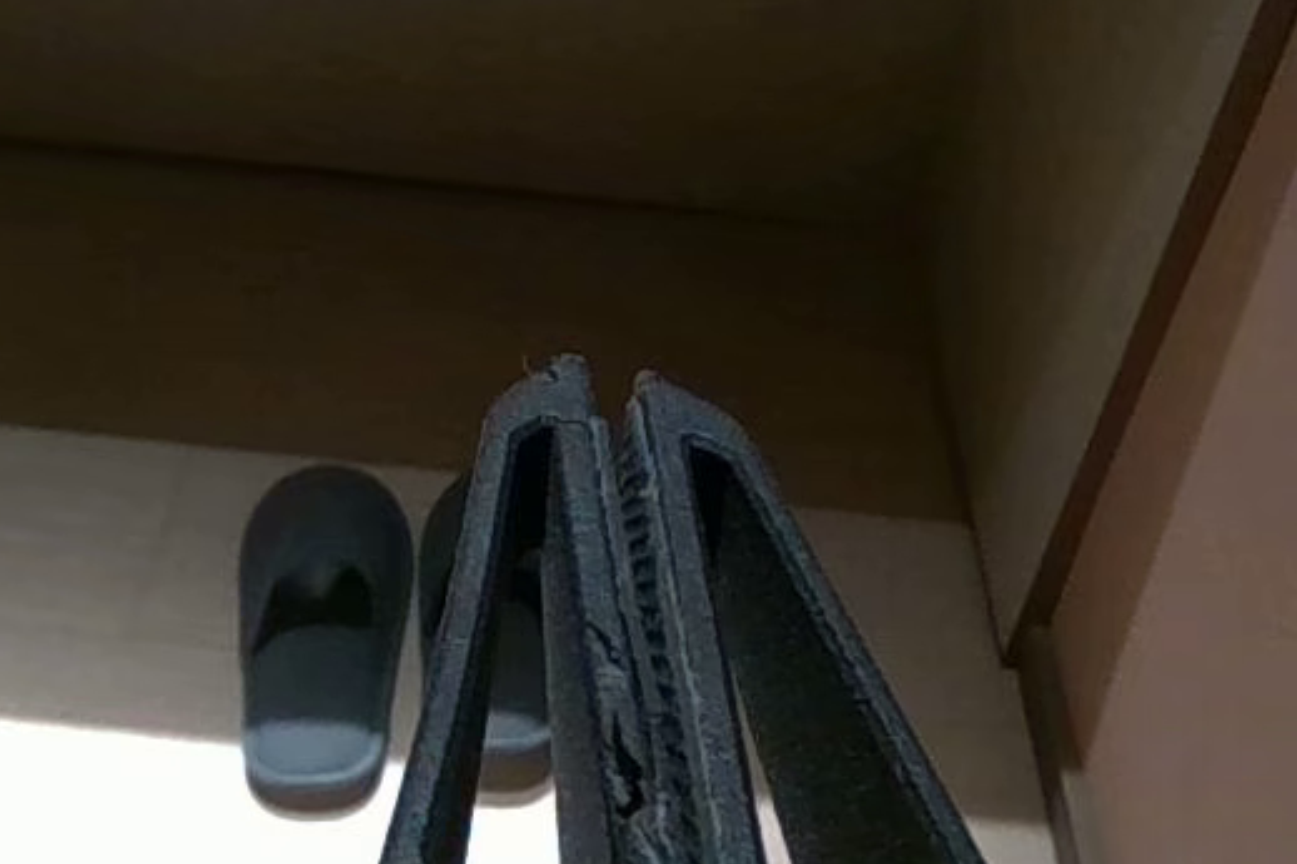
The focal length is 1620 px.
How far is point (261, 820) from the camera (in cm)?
90.5
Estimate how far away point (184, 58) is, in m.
1.36
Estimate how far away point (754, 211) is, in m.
1.40
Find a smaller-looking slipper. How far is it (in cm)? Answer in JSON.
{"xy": [319, 554], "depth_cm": 99.4}
